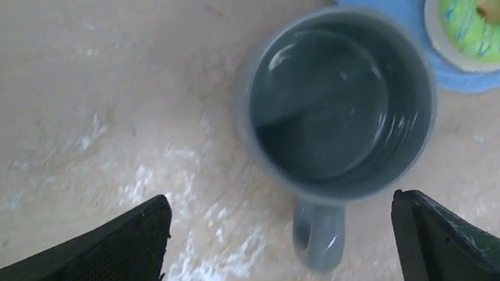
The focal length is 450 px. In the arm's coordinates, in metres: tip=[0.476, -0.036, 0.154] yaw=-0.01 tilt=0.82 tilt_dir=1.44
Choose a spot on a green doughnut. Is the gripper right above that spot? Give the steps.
Green doughnut: pixel (480, 8)
Going straight down, the gripper lands at: (277, 179)
Error right in the image ≈ 0.120 m
Error up in the image ≈ 0.092 m
Image right, in the arm's axes = (cos(yaw), sin(yaw)) = (cos(-0.01), sin(-0.01)) = (1.000, -0.010)
Image up, in the arm's axes = (-sin(yaw), cos(yaw)) = (0.010, 1.000)
Move = error right × image right + error up × image up = 0.120 × (1.000, -0.010) + 0.092 × (0.010, 1.000) = (0.121, 0.091) m
Target = tip + move = (0.476, -0.036) + (0.121, 0.091) = (0.597, 0.055) m
Length of the move = √(0.121² + 0.091²) = 0.151 m
Lined up (within 0.02 m)? 0.151 ≥ 0.02, so no
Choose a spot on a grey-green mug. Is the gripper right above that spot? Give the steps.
Grey-green mug: pixel (333, 85)
Going straight down, the gripper lands at: (277, 179)
Error right in the image ≈ 0.040 m
Error up in the image ≈ 0.049 m
Image right, in the arm's axes = (cos(yaw), sin(yaw)) = (cos(-0.01), sin(-0.01)) = (1.000, -0.010)
Image up, in the arm's axes = (-sin(yaw), cos(yaw)) = (0.010, 1.000)
Move = error right × image right + error up × image up = 0.040 × (1.000, -0.010) + 0.049 × (0.010, 1.000) = (0.040, 0.049) m
Target = tip + move = (0.476, -0.036) + (0.040, 0.049) = (0.516, 0.013) m
Length of the move = √(0.040² + 0.049²) = 0.063 m
Lined up (within 0.02 m)? 0.063 ≥ 0.02, so no
